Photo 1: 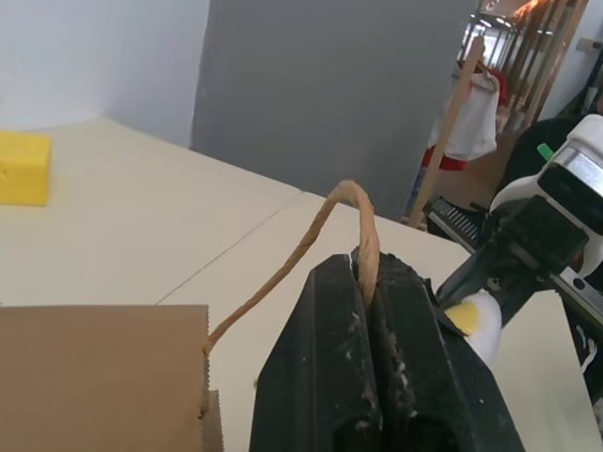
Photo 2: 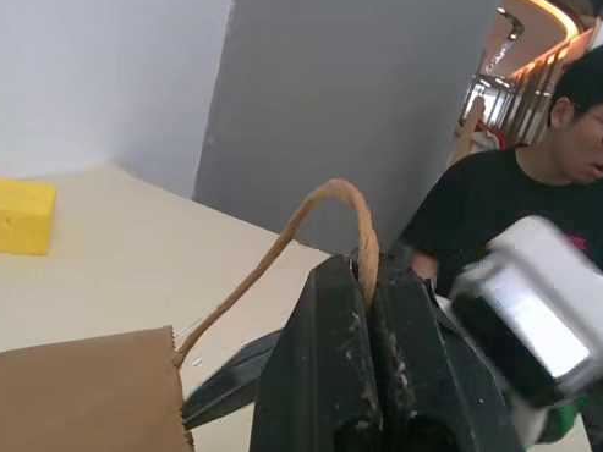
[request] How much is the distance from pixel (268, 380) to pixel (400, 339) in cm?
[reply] 1.9 centimeters
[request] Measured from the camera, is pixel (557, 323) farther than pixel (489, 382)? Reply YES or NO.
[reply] YES
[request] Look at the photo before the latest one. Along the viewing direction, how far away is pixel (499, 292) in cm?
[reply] 22.2 centimeters
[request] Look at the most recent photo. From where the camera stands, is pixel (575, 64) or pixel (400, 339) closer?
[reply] pixel (400, 339)
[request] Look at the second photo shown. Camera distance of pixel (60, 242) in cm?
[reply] 56.2 centimeters
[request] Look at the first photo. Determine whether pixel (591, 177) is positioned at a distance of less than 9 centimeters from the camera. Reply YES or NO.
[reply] NO
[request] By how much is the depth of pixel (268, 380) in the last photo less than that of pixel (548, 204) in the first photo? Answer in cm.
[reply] 14.3 centimeters
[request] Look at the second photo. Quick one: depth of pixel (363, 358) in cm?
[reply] 6.2 centimeters
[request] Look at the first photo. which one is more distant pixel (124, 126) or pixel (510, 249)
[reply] pixel (124, 126)
